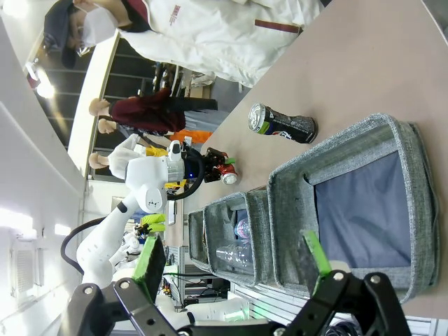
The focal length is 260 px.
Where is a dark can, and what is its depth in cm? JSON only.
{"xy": [283, 125], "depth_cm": 46.3}
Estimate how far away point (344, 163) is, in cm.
39.3
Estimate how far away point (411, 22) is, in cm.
25.7
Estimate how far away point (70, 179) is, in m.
4.206
